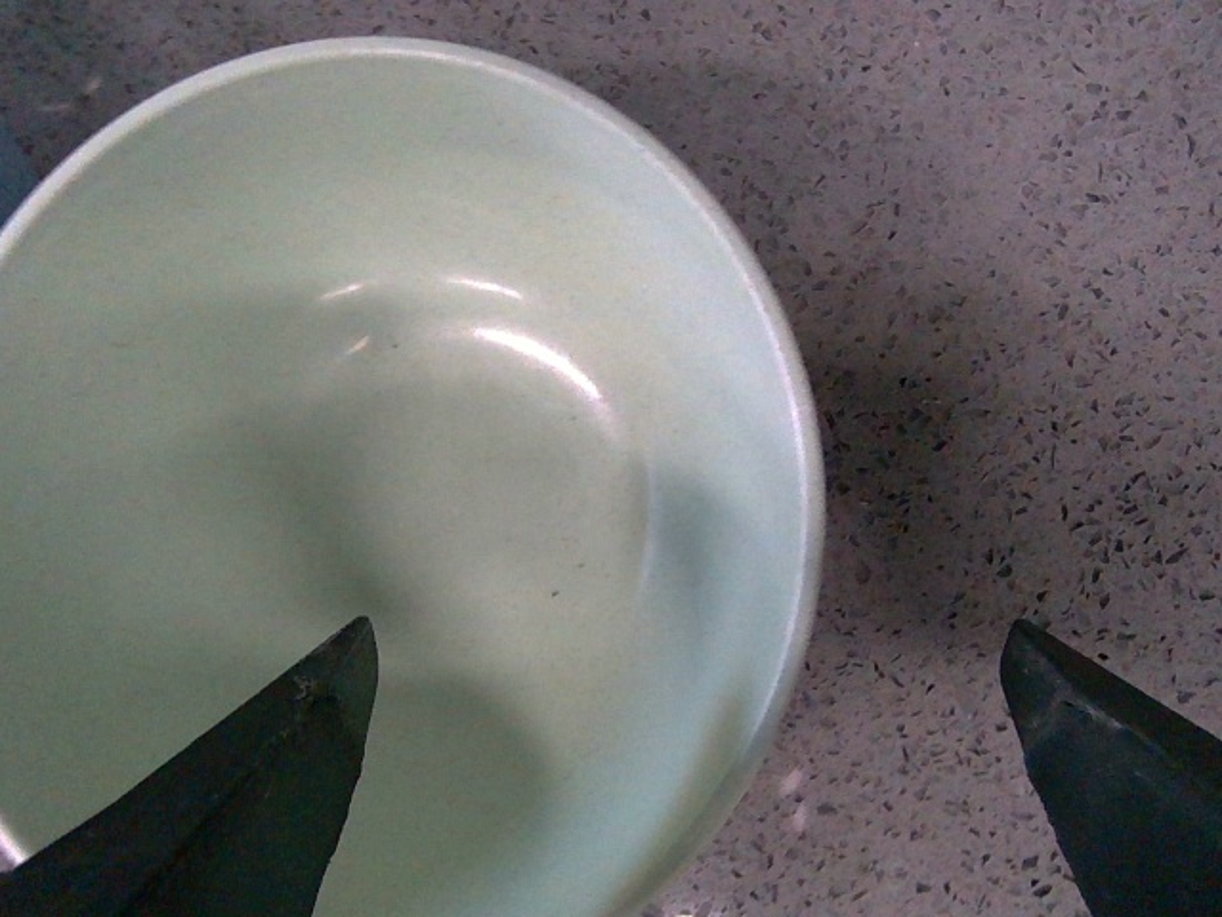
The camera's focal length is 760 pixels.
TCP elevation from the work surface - 0.053 m
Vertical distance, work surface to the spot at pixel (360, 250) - 0.024 m
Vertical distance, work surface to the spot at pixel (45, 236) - 0.058 m
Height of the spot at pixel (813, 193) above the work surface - 0.000 m
